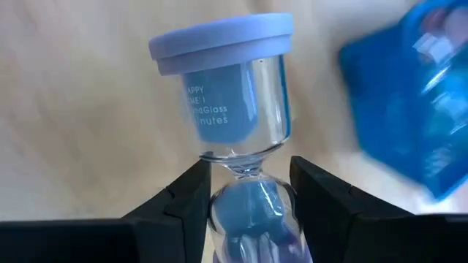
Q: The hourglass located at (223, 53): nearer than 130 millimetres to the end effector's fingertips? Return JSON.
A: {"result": true}
